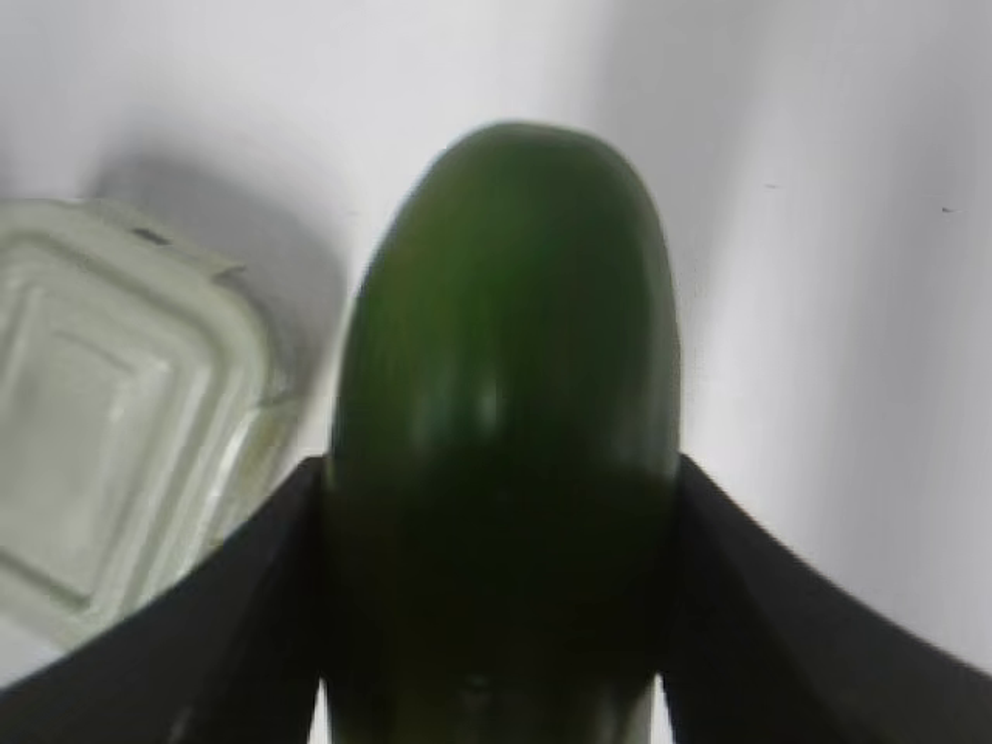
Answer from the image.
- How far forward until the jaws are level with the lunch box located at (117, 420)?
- Approx. 11 centimeters
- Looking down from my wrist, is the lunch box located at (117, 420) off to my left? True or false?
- True
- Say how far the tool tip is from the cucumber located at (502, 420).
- Approx. 4 centimeters
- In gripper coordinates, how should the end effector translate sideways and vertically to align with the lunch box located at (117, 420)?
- Left: 11 centimeters; down: 5 centimeters
